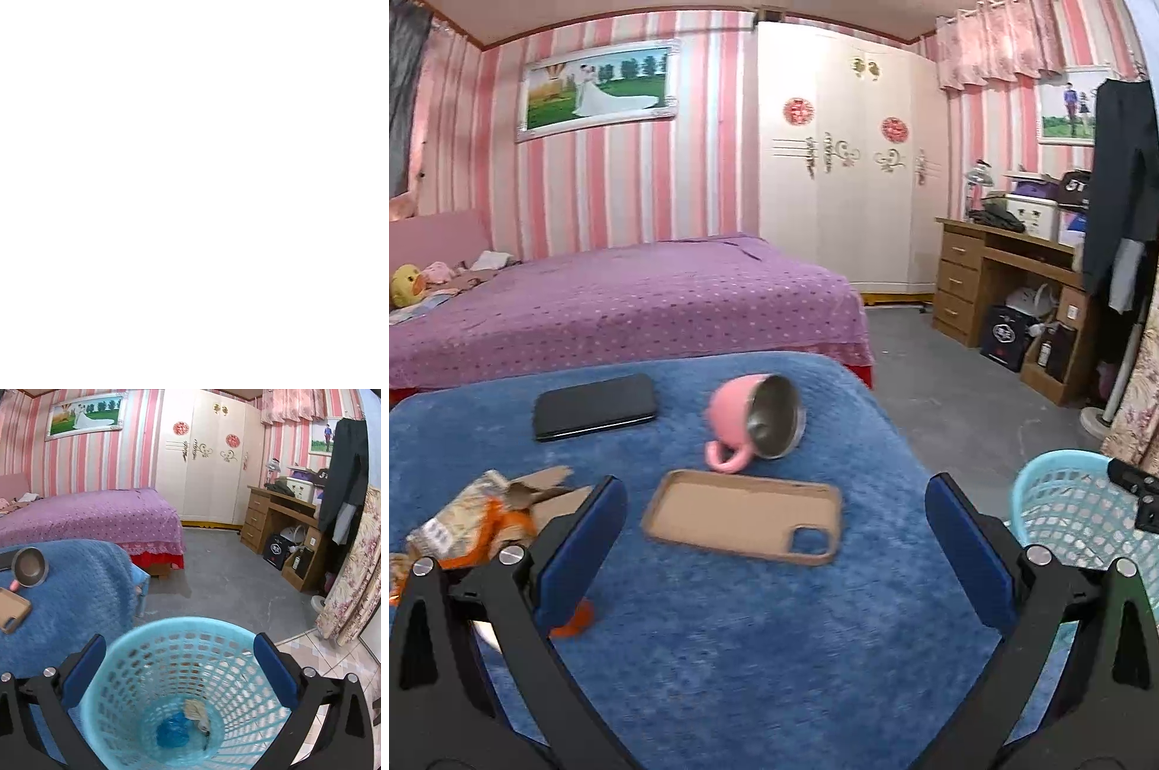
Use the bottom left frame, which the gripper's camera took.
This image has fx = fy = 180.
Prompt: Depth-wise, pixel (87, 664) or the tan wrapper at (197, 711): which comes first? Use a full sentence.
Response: Of pixel (87, 664) and the tan wrapper at (197, 711), the lower depth value goes to pixel (87, 664).

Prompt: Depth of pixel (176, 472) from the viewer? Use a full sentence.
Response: The photo places pixel (176, 472) at a depth of 2.04 m.

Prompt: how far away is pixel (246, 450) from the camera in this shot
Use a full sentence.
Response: The distance from the camera to pixel (246, 450) is 2.07 m.

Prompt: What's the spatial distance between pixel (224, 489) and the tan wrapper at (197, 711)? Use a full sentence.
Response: The real-world distance between pixel (224, 489) and the tan wrapper at (197, 711) is approximately 2.61 m.

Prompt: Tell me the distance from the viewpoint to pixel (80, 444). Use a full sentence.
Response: Pixel (80, 444) is at a depth of 1.82 m.

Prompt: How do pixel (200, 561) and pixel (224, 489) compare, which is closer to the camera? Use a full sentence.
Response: Checking pixel (200, 561) against pixel (224, 489), the one with less depth is pixel (200, 561).

